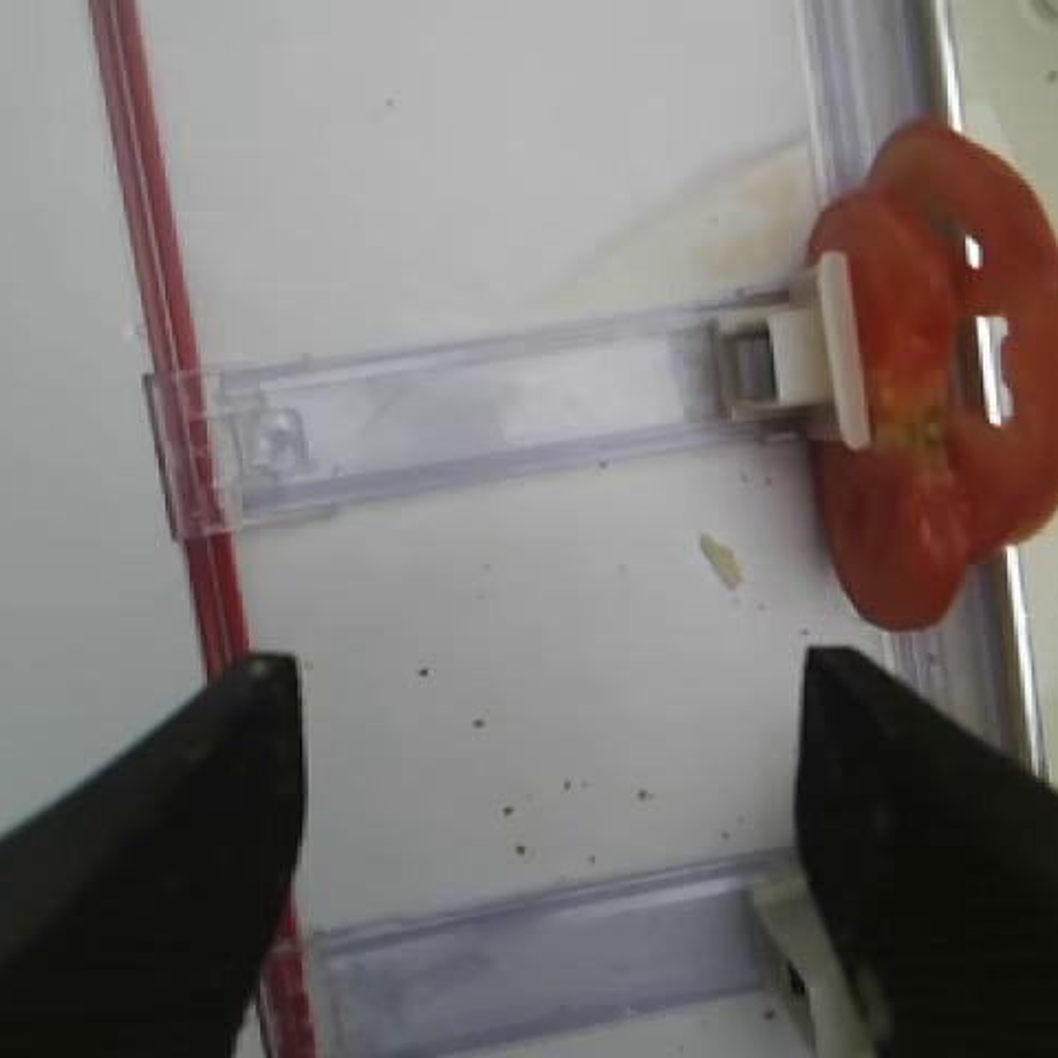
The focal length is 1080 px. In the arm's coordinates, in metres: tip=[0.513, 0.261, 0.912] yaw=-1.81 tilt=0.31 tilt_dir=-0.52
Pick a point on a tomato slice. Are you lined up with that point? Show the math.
Tomato slice: pixel (951, 486)
Spot straight below the gripper: (492, 545)
Error right in the picture: about 0.088 m
Error up in the picture: about 0.017 m
Picture right, in the arm's axes = (cos(yaw), sin(yaw)) = (cos(-1.81), sin(-1.81)) = (-0.237, -0.972)
Picture up, in the arm's axes = (-sin(yaw), cos(yaw)) = (0.972, -0.237)
Move = error right * picture right + error up * picture up = 0.088 * (-0.237, -0.972) + 0.017 * (0.972, -0.237) = (-0.004, -0.090) m
Goal = tip + move = (0.513, 0.261) + (-0.004, -0.090) = (0.509, 0.171) m
Length of the move = sqrt((-0.004)^2 + (-0.090)^2) = 0.090 m
Lined up (within 0.02 m)? 0.090 >= 0.02, so no
